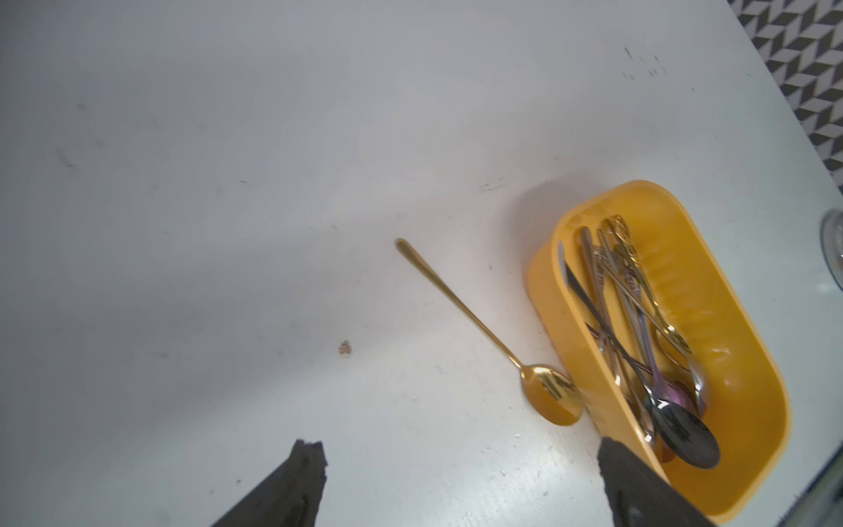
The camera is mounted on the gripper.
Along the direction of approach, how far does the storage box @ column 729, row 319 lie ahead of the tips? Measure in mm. 174mm.
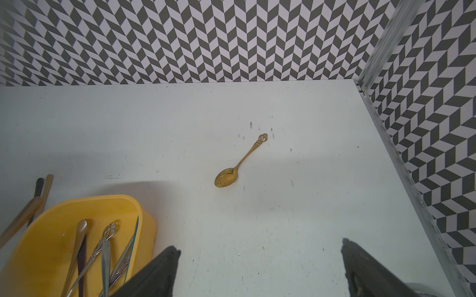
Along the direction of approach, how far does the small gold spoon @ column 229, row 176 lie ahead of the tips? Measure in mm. 223mm.
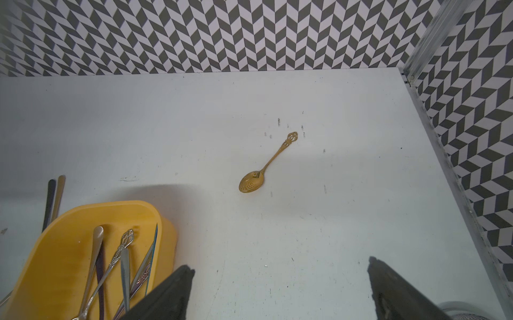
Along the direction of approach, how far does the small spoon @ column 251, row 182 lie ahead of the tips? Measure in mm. 219mm.
